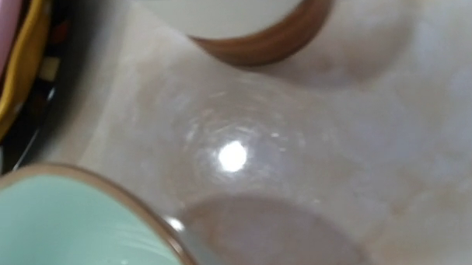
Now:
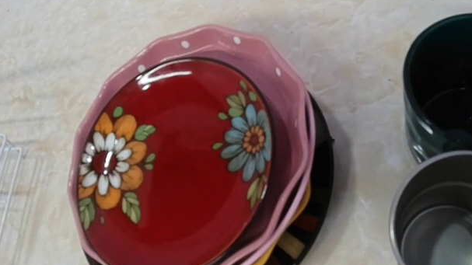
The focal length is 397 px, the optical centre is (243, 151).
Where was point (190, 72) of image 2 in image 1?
out of view
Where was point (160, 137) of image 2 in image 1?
out of view
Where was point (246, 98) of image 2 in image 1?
out of view
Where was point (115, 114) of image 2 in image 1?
out of view
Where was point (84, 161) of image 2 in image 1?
out of view
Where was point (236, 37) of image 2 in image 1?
out of view
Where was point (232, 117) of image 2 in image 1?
out of view
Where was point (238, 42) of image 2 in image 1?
out of view
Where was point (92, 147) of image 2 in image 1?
out of view
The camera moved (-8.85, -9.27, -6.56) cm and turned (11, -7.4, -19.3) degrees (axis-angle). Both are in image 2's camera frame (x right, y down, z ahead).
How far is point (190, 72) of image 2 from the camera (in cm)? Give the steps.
Match in image 1: out of view, so can't triangulate
Depth ~ 28.1 cm
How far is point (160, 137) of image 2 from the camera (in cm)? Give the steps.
Match in image 1: out of view, so can't triangulate
Depth ~ 28.5 cm
